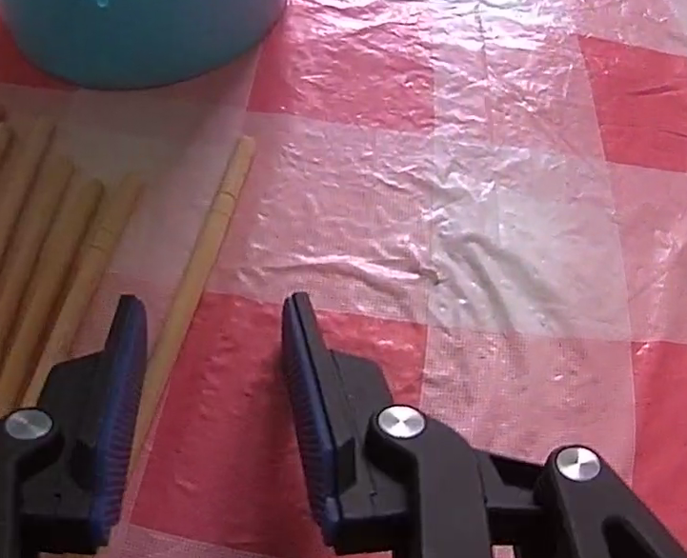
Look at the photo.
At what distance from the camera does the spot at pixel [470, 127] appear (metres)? 0.164 metres
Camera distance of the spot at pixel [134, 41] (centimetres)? 14.2 centimetres
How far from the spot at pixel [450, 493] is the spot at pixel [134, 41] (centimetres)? 13.5 centimetres
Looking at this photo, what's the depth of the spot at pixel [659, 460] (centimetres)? 12.5 centimetres
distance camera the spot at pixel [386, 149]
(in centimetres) 15.9 centimetres
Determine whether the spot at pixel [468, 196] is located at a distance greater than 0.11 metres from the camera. yes
